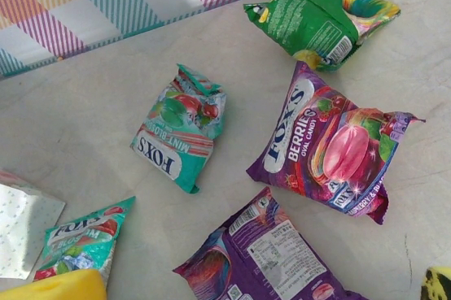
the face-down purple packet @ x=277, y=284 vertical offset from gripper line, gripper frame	Down by 144 millimeters.
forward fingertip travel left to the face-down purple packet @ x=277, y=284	135 millimeters.
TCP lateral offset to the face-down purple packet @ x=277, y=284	Right by 16 millimeters.
